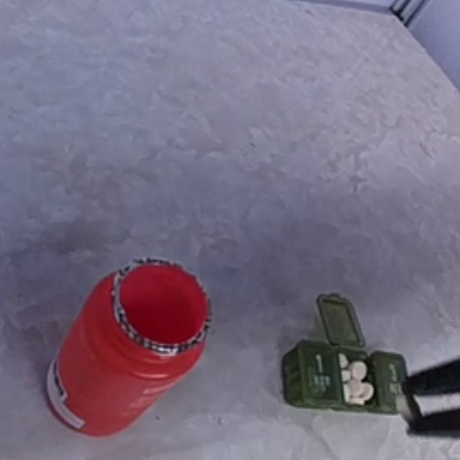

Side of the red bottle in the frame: left.
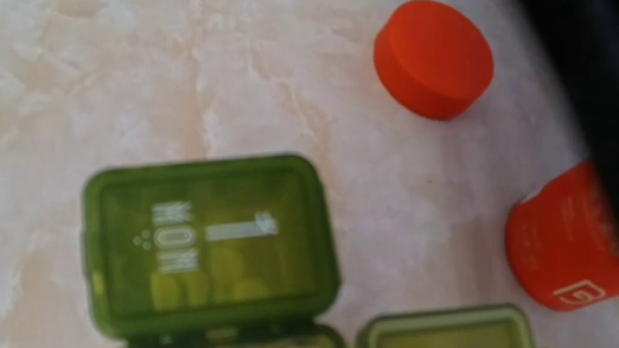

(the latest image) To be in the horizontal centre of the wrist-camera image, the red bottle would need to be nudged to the left.
